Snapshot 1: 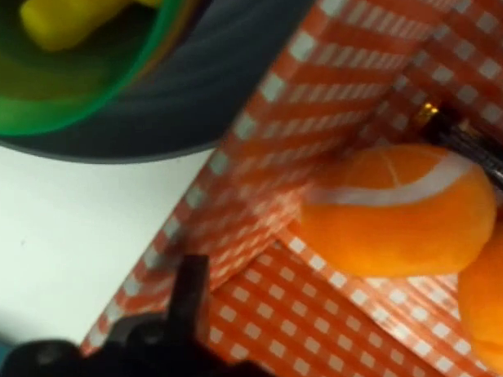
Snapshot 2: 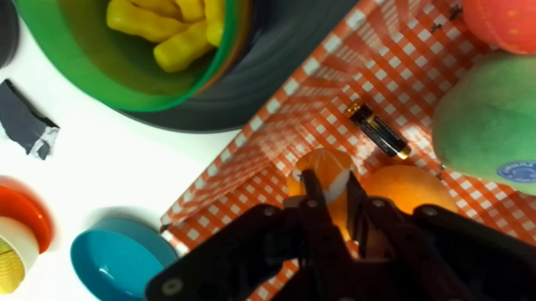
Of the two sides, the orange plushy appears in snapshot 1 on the right.
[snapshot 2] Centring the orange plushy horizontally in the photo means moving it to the left.
